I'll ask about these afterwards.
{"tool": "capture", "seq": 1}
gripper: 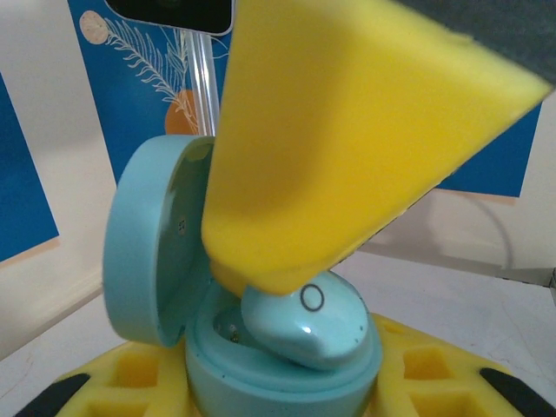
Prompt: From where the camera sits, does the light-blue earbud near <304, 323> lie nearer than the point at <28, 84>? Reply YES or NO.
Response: YES

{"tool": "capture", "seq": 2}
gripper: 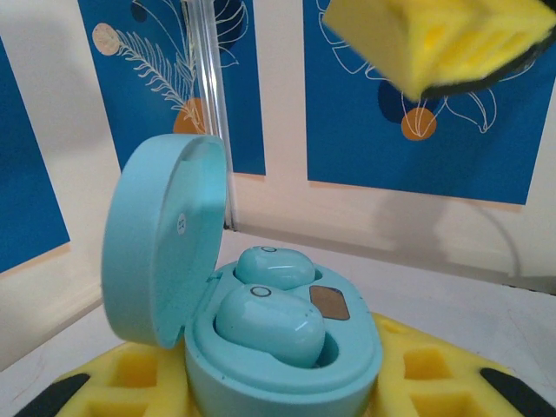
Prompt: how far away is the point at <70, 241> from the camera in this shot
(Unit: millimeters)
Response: About 569 millimeters from the camera.

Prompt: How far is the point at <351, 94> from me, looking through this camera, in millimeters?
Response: Looks like 668 millimeters.

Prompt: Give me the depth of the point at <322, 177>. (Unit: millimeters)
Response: The camera is 762 millimeters from the point at <322, 177>.

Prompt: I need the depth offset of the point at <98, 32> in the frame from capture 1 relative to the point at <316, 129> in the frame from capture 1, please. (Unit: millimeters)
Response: Around 530 millimeters deeper.

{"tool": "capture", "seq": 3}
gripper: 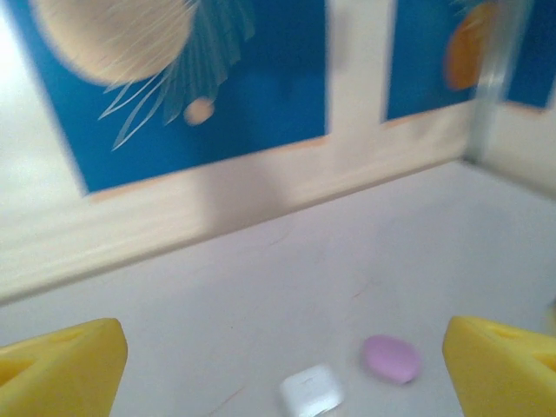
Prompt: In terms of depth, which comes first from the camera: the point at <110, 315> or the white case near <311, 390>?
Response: Should be the white case near <311, 390>.

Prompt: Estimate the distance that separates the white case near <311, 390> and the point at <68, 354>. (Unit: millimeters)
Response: Best guess: 317 millimeters.

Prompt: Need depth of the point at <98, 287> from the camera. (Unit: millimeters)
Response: Depth: 515 millimeters.

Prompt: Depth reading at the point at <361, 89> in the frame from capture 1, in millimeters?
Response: Maybe 34 millimeters.

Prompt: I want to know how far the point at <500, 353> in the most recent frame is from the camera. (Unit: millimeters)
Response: About 72 millimeters.

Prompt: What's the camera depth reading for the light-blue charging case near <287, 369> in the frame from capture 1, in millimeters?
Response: Depth: 53 millimeters.

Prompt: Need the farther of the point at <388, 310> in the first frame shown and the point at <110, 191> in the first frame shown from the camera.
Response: The point at <110, 191> in the first frame shown.

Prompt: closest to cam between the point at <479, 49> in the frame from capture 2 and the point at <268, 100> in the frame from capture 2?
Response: I'd say the point at <479, 49> in the frame from capture 2.

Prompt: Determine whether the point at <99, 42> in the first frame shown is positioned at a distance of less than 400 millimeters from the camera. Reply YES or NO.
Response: NO

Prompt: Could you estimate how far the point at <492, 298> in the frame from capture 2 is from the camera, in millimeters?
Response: About 558 millimeters from the camera.

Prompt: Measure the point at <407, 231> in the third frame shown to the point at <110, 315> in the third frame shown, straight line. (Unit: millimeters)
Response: Straight line: 475 millimeters.

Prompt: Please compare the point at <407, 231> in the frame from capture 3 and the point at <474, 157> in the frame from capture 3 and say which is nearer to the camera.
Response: The point at <407, 231> in the frame from capture 3, by the look of it.

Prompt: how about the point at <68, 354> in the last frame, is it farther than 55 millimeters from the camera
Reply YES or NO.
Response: YES

